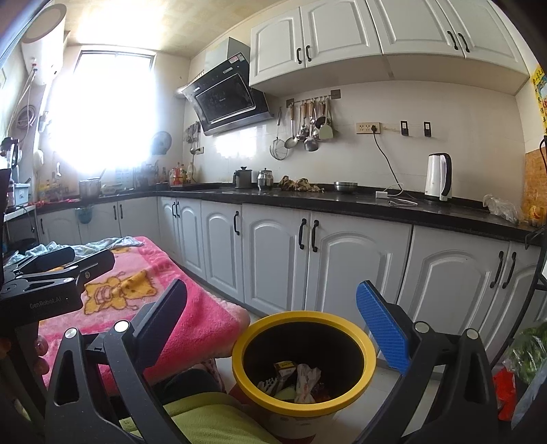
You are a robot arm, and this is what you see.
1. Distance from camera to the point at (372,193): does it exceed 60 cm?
Yes
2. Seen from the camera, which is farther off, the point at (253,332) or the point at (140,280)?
point at (140,280)
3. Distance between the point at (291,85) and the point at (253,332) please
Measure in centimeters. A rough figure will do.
144
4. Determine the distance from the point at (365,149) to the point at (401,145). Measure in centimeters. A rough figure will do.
23
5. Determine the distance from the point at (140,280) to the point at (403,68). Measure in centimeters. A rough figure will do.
149
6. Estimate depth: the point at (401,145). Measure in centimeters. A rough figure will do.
98
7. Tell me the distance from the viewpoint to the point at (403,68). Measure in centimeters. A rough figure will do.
73
